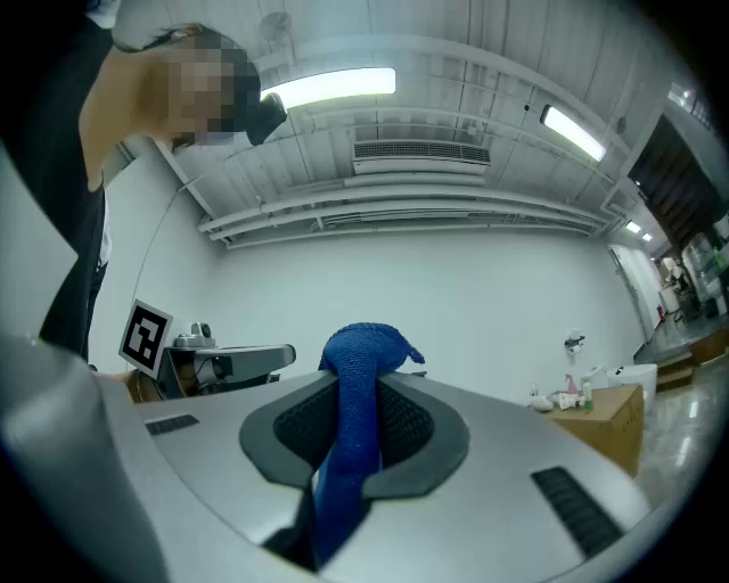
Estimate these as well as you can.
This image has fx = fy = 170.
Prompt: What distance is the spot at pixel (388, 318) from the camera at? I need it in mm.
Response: 1402

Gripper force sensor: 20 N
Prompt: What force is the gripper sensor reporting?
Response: 20 N

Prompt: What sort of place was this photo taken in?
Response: An indoor room or workshop

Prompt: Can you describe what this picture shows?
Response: A wide-angle view of a gripper holding a blue textured object in a white-walled room, with a person leaning in at the upper left and a cardboard box on the right.

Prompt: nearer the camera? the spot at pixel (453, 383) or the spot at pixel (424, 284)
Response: spot at pixel (453, 383)

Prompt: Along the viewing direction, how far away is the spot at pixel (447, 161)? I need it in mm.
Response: 1231

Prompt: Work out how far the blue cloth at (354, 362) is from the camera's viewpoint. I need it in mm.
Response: 87

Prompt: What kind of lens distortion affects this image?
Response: Fisheye distortion with dark corners

